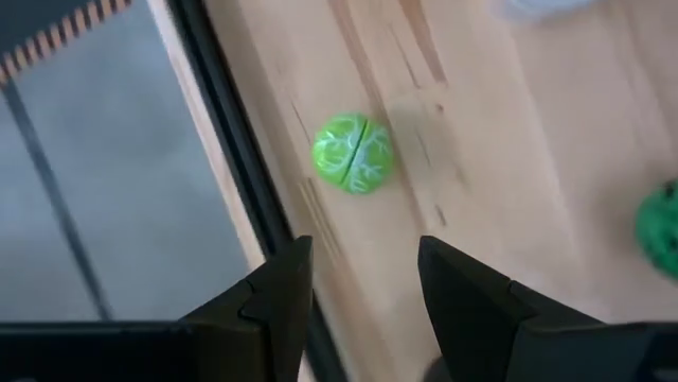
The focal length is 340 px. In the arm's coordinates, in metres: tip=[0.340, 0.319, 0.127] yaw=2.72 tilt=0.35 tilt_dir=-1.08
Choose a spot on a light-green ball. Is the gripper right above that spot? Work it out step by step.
Light-green ball: at (352, 146)
Spot straight below the gripper: (409, 197)
Error right in the picture ≈ -0.031 m
Error up in the picture ≈ 0.034 m
Picture right, in the arm's axes = (cos(yaw), sin(yaw)) = (cos(2.72), sin(2.72)) = (-0.912, 0.409)
Picture up, in the arm's axes = (-sin(yaw), cos(yaw)) = (-0.409, -0.912)
Move = error right × picture right + error up × picture up = -0.031 × (-0.912, 0.409) + 0.034 × (-0.409, -0.912) = (0.014, -0.044) m
Target = tip + move = (0.340, 0.319) + (0.014, -0.044) = (0.354, 0.275) m
Length of the move = √(0.014² + (-0.044)²) = 0.046 m
Lined up (within 0.02 m)? 0.046 ≥ 0.02, so no
